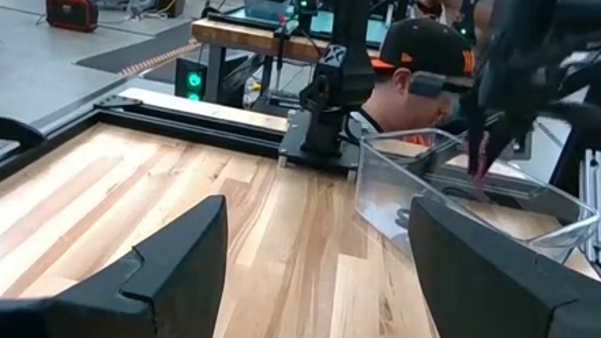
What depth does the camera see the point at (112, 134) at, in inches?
27.1 in

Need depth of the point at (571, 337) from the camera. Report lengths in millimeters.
57 mm

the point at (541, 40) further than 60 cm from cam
No

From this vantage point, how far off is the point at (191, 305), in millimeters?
78 mm

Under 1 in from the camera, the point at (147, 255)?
No

